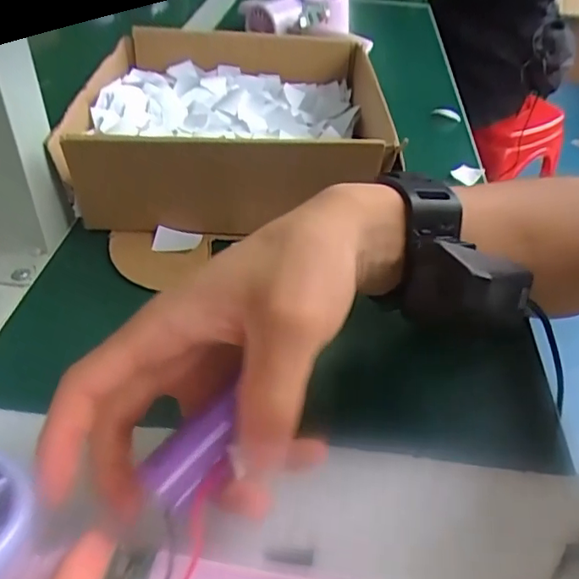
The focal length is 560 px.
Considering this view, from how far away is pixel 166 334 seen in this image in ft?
0.634

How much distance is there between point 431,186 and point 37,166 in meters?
0.229

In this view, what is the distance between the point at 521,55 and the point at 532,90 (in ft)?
0.314

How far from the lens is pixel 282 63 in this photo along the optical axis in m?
0.519

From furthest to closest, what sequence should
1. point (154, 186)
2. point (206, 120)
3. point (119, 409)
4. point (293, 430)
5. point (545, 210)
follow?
point (206, 120), point (154, 186), point (545, 210), point (119, 409), point (293, 430)

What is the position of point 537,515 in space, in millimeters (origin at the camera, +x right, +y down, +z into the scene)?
(106, 97, 238)

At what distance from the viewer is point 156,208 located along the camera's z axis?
356 mm

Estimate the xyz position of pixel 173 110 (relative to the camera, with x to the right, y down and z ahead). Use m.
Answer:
(-0.090, -0.139, 0.431)

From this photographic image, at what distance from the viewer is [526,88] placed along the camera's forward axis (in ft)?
4.113

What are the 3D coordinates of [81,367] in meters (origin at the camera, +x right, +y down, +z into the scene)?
(-0.073, 0.028, 0.196)

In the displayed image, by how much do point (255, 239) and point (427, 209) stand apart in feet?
0.305

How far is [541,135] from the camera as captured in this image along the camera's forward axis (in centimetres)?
132.9

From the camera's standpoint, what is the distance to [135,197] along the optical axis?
35.0cm

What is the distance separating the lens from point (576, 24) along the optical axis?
1.300m

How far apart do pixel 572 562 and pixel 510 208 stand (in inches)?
6.76

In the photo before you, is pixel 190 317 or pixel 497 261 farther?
pixel 497 261

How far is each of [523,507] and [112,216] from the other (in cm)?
28.6

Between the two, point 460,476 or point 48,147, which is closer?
point 460,476

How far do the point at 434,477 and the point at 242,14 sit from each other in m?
0.602

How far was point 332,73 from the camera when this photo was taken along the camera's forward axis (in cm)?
50.2

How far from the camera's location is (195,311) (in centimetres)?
19.0

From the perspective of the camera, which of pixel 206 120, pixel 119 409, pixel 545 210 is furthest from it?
pixel 206 120

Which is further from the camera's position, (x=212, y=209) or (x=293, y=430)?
(x=212, y=209)
